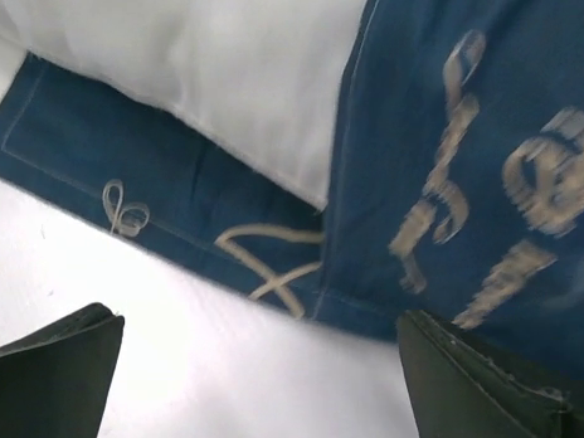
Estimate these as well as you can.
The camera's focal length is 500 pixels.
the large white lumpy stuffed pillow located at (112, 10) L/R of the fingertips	Left
